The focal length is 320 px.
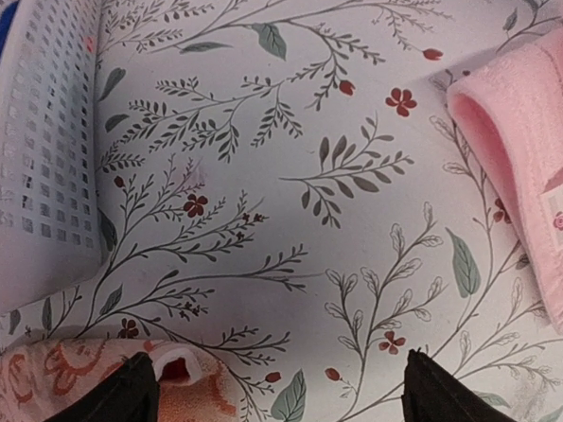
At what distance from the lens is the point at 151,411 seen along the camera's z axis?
85 millimetres

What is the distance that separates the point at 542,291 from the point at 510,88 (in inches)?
3.89

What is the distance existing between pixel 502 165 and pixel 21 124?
0.764 ft

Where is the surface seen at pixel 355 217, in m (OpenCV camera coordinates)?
(0.036, 0.003, 0.156)

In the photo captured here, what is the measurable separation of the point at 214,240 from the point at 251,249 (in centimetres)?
2.2

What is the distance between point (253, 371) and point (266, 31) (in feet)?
0.667

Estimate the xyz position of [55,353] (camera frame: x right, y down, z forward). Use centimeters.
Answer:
(-15.6, 9.9, 17.1)

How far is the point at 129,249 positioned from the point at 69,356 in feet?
0.285

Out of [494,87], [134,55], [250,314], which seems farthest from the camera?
[134,55]

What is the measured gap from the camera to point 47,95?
0.467ft

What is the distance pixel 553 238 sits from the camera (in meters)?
0.117

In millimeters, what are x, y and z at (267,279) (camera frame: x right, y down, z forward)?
(-7, 35, 162)

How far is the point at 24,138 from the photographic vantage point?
0.118 metres

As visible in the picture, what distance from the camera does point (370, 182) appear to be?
0.515 feet

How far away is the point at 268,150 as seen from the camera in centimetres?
17.3

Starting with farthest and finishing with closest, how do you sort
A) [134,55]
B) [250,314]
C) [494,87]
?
[134,55] > [250,314] > [494,87]

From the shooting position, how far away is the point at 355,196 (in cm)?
15.8

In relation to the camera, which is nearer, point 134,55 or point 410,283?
point 410,283

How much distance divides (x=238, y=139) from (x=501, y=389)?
199 millimetres

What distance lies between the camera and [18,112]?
4.51 inches

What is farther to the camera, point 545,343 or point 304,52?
point 304,52

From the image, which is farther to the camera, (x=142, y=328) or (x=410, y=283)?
(x=142, y=328)

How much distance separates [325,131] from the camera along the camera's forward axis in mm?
167
